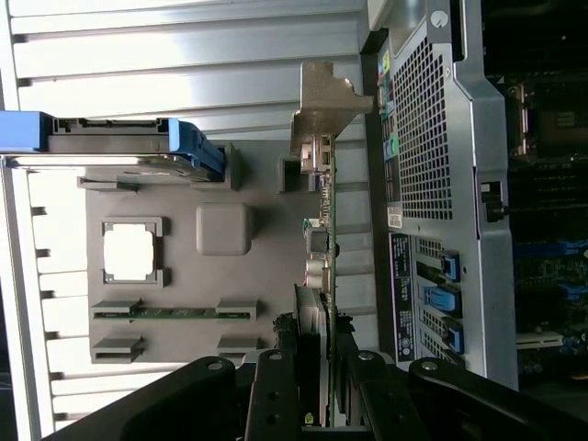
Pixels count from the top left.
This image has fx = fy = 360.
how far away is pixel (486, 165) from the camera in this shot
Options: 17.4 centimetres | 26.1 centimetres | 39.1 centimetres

17.4 centimetres

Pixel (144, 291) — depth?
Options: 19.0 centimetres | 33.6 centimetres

33.6 centimetres

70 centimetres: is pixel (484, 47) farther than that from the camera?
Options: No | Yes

No

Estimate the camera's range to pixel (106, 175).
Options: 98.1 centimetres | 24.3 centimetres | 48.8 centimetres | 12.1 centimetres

24.3 centimetres

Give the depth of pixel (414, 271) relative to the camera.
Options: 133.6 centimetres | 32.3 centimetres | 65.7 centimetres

32.3 centimetres

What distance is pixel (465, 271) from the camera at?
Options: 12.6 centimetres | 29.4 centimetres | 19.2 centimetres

19.2 centimetres

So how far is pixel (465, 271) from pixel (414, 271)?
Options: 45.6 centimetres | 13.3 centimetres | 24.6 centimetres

13.3 centimetres

